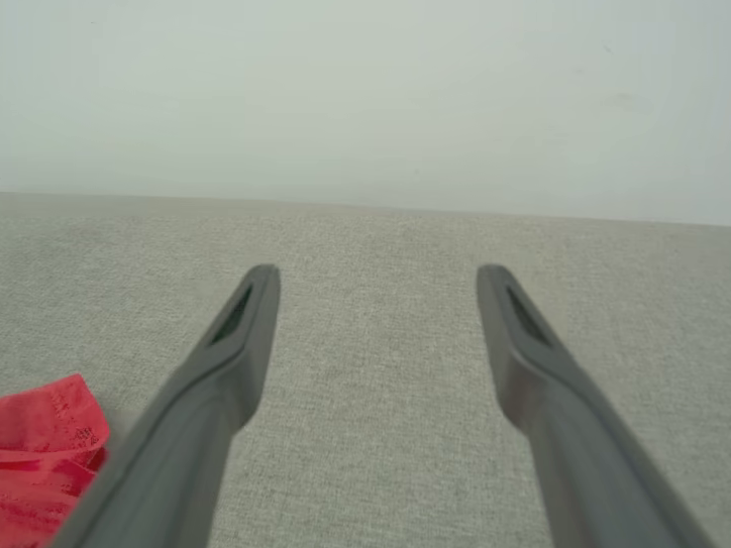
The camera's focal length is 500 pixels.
- farther from camera (pixel (696, 22) vs pixel (29, 60)): Pixel (29, 60)
- pixel (425, 223) camera range: 440mm
- closer to viewer pixel (36, 176) vs pixel (555, 396): Pixel (555, 396)
- depth reading for pixel (602, 336): 303mm
- pixel (274, 433) camera distance: 256mm
- pixel (274, 433)–pixel (696, 22) distance: 555mm
- pixel (555, 396) distance from pixel (425, 223): 371mm
